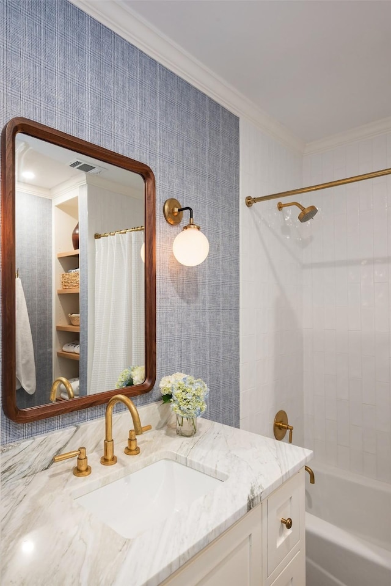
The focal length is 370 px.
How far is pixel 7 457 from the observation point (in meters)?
1.07

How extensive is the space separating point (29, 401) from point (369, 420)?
2.12 meters

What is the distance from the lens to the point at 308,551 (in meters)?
1.86

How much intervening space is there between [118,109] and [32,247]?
66cm

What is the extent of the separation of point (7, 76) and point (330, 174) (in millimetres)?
2143

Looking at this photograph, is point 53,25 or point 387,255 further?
point 387,255

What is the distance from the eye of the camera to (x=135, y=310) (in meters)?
1.48

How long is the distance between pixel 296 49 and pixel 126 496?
1895 mm

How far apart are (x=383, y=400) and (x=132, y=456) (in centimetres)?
179

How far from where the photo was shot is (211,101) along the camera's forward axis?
6.18 ft

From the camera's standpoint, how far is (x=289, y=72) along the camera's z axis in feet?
5.97

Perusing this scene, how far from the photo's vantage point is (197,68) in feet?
5.72

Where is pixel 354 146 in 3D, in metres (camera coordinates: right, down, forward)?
(1.06, -0.98, 2.50)

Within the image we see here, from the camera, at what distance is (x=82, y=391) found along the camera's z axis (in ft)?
4.18

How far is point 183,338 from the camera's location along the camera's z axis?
1684mm

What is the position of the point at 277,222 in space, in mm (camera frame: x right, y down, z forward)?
(535, -458, 2430)

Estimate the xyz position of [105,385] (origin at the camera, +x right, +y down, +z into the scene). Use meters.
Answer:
(-0.33, 0.33, 1.35)

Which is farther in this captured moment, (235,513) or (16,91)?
(16,91)

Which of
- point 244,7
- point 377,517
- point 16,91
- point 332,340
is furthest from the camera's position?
point 332,340

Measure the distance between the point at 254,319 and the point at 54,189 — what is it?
1.33 m

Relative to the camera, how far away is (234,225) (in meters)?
2.03

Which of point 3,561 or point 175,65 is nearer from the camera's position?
point 3,561

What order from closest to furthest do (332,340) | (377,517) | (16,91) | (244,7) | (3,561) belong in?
(3,561) → (16,91) → (244,7) → (377,517) → (332,340)
